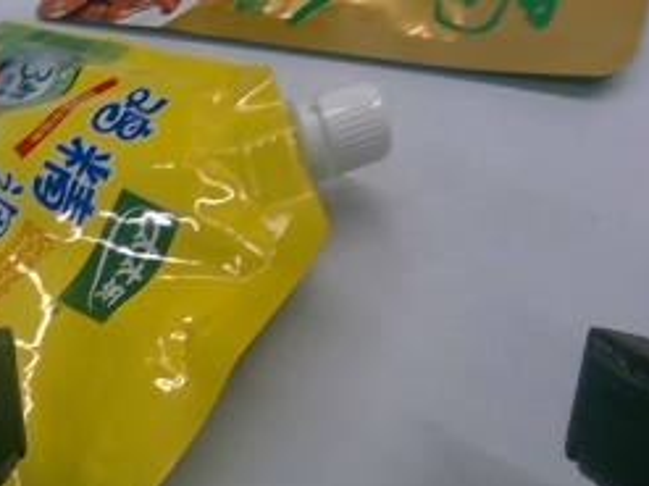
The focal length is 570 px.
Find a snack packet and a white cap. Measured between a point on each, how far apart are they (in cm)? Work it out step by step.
Snack packet: pixel (80, 206), depth ≈ 14.9 cm
White cap: pixel (342, 119), depth ≈ 13.6 cm
Offset across the image ≈ 6.9 cm
Depth offset = 14.9 - 13.6 = 1.3 cm
Straight-line distance = sqrt(offset across the image^2 + depth offset^2) = sqrt(6.9^2 + 1.3^2) = 7.0 cm
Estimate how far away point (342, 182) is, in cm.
16.4
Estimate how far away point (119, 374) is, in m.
0.130
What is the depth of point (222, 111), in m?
0.149
